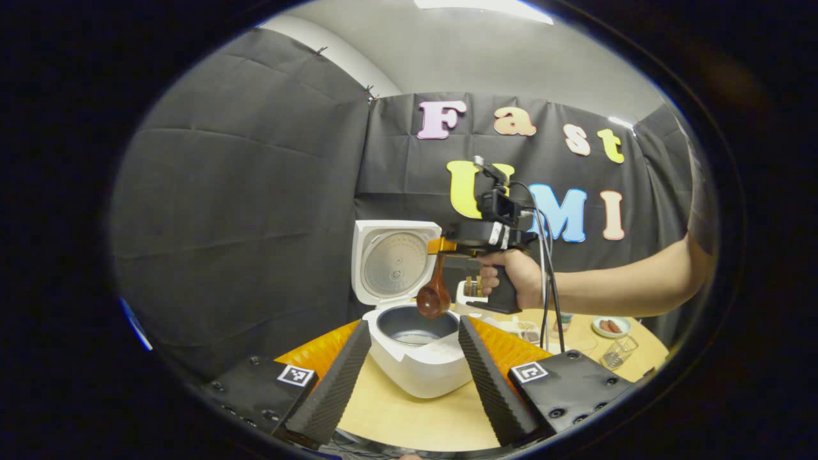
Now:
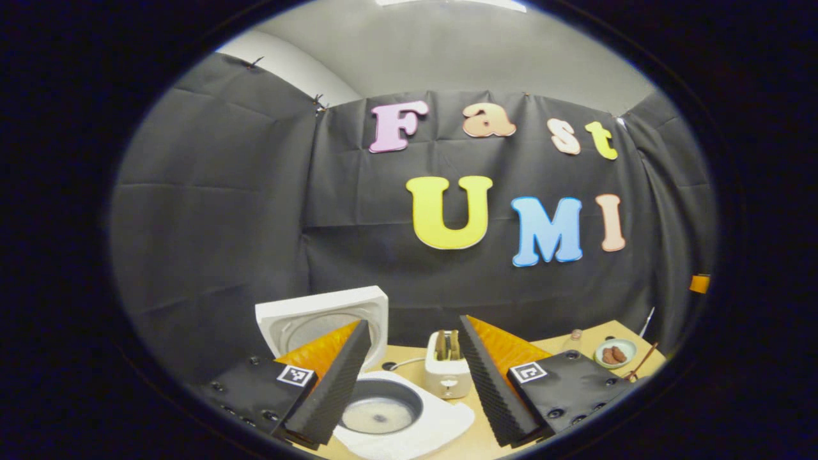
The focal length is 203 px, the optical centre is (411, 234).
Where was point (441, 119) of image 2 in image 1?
[476, 117]
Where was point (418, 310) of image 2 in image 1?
[446, 268]
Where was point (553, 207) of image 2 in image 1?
[562, 195]
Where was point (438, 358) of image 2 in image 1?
[466, 295]
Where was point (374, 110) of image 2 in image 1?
[422, 104]
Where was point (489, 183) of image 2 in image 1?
[512, 170]
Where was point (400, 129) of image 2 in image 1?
[443, 122]
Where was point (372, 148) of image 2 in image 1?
[419, 135]
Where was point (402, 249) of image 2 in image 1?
[439, 216]
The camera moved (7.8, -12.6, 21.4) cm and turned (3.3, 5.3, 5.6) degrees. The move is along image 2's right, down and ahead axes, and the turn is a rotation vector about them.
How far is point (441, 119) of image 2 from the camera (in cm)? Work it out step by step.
In image 1: (476, 117)
Lens distortion: too large to triangulate
Estimated depth ~ 83.6 cm
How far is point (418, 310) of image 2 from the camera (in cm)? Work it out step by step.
In image 1: (446, 268)
Lens distortion: too large to triangulate
Estimated depth ~ 82.9 cm
